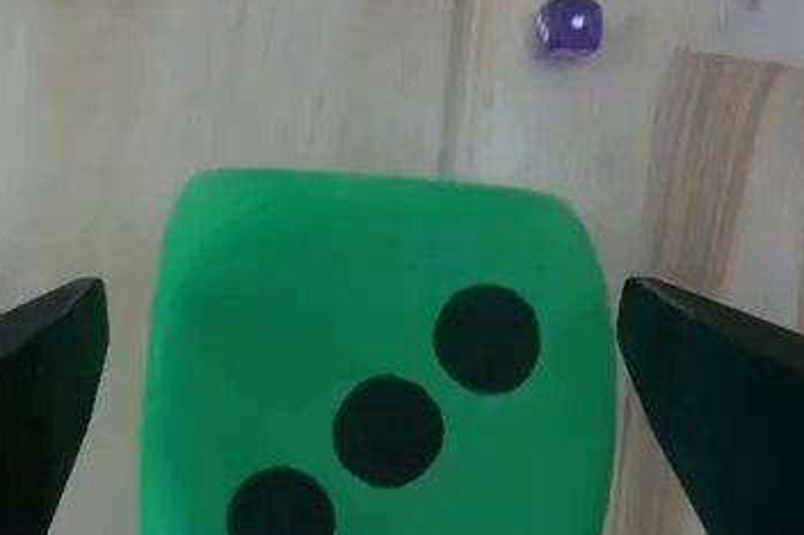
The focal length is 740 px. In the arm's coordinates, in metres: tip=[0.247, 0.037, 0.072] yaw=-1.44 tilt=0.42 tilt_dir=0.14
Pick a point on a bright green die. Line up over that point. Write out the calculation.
Bright green die: pixel (378, 376)
Spot straight below the gripper: (366, 302)
Offset right in the picture: about 0.002 m
Offset up in the picture: about -0.011 m
Picture right, in the arm's axes = (cos(yaw), sin(yaw)) = (cos(-1.44), sin(-1.44)) = (0.130, -0.991)
Picture up, in the arm's axes = (-sin(yaw), cos(yaw)) = (0.991, 0.130)
Move = offset right * picture right + offset up * picture up = 0.002 * (0.130, -0.991) + (-0.011) * (0.991, 0.130) = (-0.011, -0.003) m
New position = tip + move = (0.247, 0.037) + (-0.011, -0.003) = (0.236, 0.034) m
Distance to move = sqrt((-0.011)^2 + (-0.003)^2) = 0.011 m
Lined up before the move (within 0.02 m)? 0.011 < 0.02, so yes
